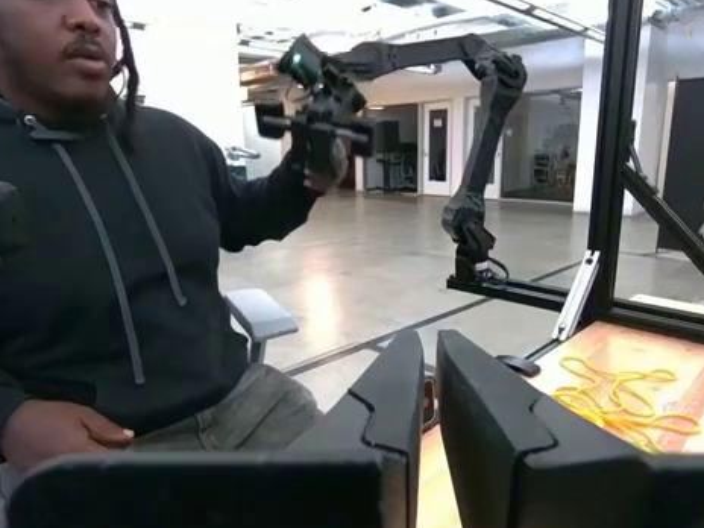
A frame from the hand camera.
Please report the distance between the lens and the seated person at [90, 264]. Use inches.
20 inches.
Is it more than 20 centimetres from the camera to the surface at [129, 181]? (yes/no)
Yes.
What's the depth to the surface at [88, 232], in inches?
20 inches.
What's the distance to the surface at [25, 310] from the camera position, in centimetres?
48 centimetres.
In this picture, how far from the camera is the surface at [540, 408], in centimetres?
7 centimetres.
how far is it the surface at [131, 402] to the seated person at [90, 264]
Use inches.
6 inches.
